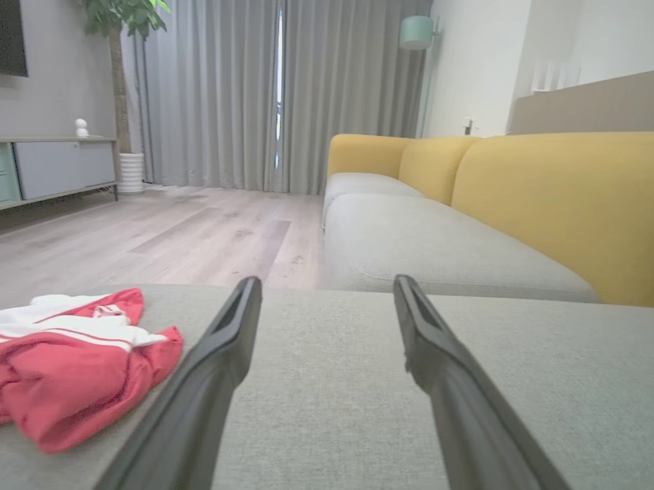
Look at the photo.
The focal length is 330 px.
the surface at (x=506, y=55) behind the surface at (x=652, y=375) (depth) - 1.5 meters
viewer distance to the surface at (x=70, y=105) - 2.5 meters
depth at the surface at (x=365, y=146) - 2.8 meters
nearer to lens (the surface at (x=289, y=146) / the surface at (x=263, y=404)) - the surface at (x=263, y=404)
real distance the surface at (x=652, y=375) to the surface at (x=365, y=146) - 2.6 meters
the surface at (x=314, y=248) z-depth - 1.9 meters
